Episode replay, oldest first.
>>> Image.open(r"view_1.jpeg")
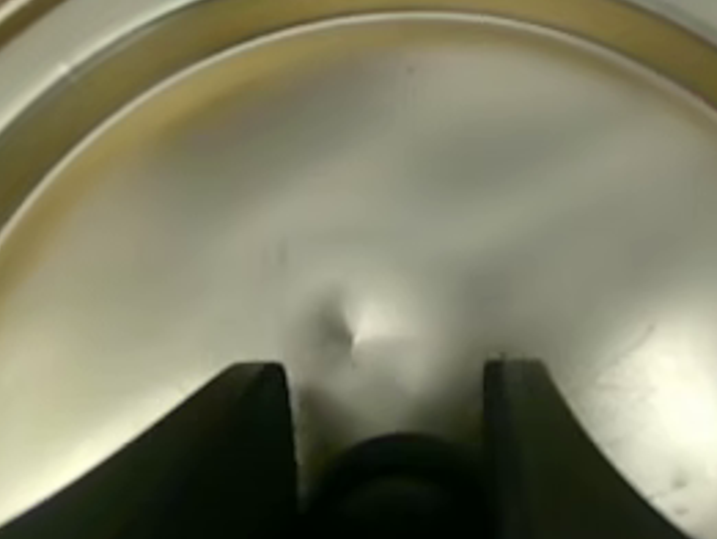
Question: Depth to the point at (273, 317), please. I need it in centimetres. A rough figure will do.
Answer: 16cm.

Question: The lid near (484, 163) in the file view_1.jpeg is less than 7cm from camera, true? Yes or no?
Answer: No.

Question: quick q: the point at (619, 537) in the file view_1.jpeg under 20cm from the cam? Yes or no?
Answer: Yes.

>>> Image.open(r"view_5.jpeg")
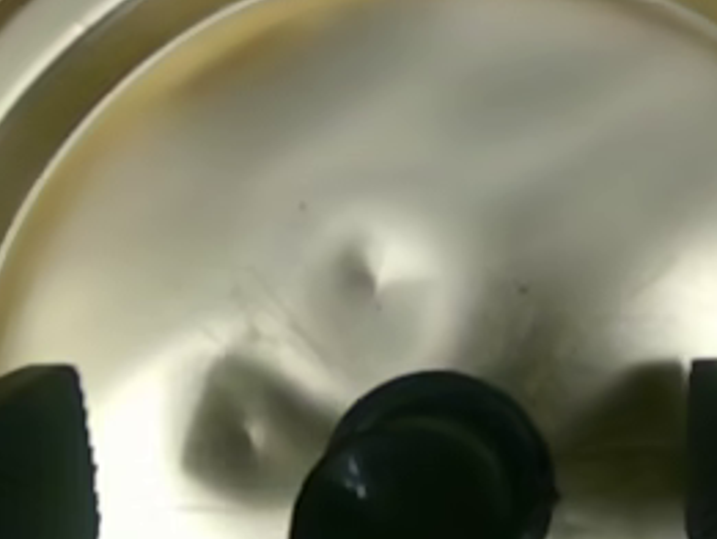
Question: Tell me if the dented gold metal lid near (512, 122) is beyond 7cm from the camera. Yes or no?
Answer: Yes.

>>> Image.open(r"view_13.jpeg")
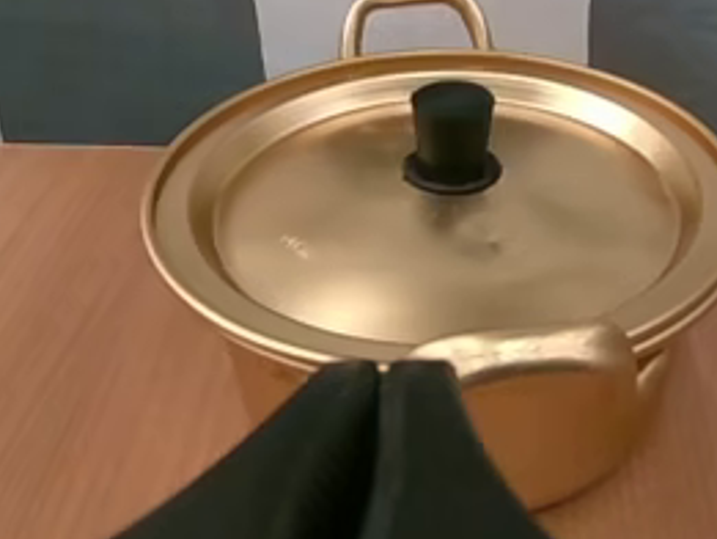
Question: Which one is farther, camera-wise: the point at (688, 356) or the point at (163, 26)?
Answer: The point at (163, 26).

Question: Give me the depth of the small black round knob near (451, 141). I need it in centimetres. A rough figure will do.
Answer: 31cm.

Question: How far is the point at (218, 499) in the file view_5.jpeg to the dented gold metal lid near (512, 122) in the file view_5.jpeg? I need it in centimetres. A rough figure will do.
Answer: 7cm.

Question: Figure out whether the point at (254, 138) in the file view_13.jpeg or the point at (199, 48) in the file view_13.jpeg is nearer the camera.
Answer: The point at (254, 138) in the file view_13.jpeg.

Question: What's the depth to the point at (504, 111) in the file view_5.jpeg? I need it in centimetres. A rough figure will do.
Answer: 15cm.

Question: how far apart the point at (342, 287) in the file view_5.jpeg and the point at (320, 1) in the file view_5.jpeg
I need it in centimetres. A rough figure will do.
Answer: 4cm.

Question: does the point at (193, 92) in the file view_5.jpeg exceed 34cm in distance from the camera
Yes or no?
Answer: No.

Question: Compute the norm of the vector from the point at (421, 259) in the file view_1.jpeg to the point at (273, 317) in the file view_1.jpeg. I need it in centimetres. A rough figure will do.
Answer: 2cm.

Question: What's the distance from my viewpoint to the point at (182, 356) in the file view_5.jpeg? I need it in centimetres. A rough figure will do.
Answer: 16cm.

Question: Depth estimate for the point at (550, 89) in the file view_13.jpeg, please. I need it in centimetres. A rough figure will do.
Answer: 35cm.

